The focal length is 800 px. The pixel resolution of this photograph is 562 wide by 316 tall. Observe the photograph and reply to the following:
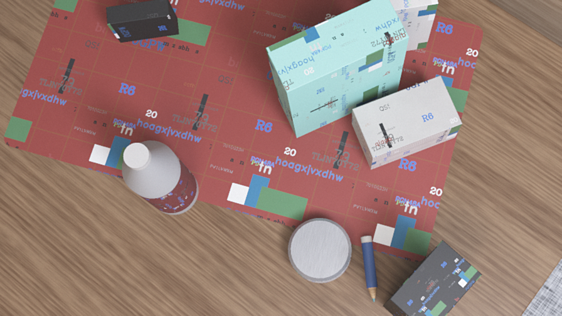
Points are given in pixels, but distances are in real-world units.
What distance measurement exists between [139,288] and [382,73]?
1.455 feet

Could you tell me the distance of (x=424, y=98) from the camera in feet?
3.47

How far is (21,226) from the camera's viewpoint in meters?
1.14

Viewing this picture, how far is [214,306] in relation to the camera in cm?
108.9

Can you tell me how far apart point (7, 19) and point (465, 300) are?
0.79m

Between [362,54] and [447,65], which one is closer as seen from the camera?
[362,54]

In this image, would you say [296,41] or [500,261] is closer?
[296,41]

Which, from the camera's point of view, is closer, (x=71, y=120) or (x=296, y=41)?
(x=296, y=41)

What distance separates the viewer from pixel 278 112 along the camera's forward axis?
1.15 metres

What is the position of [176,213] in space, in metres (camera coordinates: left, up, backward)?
(0.146, -0.078, -1.113)

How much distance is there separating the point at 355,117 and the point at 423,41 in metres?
0.16

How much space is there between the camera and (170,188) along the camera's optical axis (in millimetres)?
986

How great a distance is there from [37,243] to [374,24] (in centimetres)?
56.6

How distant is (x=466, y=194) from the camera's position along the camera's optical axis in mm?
1098

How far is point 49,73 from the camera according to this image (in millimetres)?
1185

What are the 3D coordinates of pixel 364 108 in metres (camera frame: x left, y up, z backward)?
(-0.111, 0.066, -1.060)

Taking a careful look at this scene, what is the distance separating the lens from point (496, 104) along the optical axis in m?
1.12
